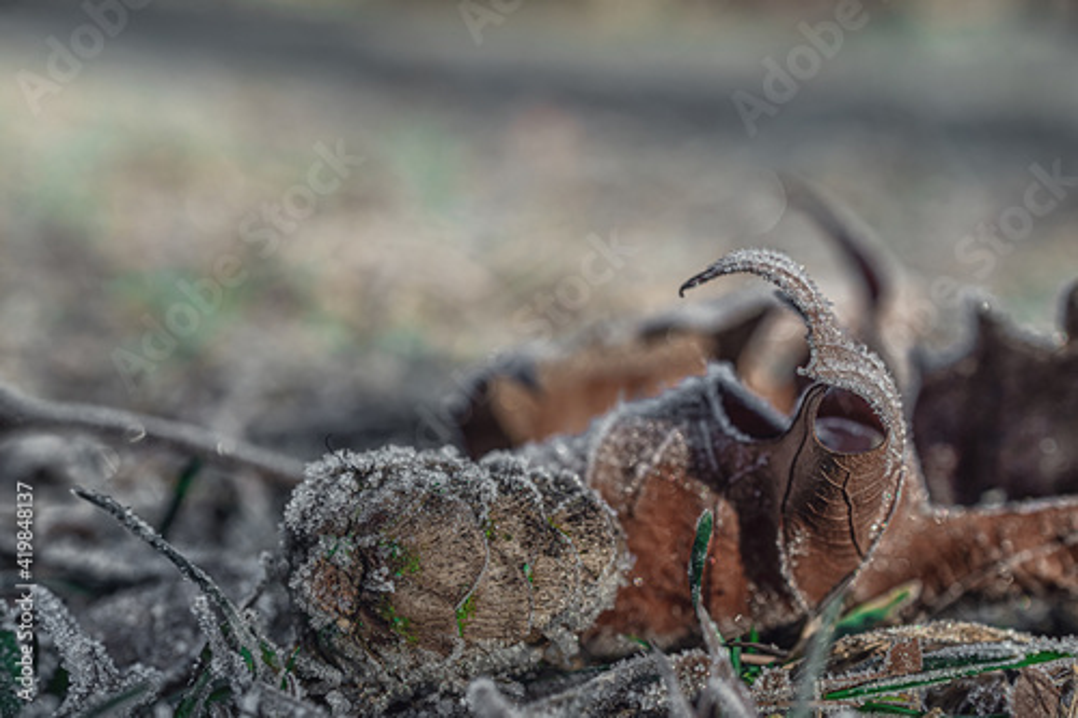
how far apart the curled dry leaf at (749, 479) and the dried seed husk at (445, 565)
Use centimetres. 3.1 cm
The dried seed husk: how long in centimetres? 2.9 cm
What is the depth value of the dried seed husk in centimetres? 12.4 cm
Can I get the width of the dried seed husk in centimetres? 2.0 cm
